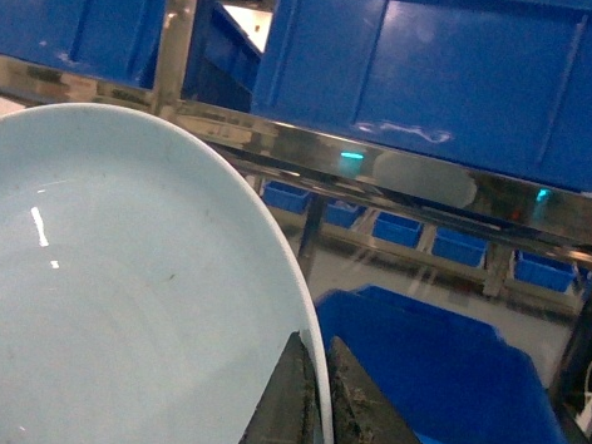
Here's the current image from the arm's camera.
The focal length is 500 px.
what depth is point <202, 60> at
It's about 0.633 m away.
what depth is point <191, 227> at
It's about 0.121 m away.
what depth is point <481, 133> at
It's about 0.536 m away.
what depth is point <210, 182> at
It's about 0.110 m away.
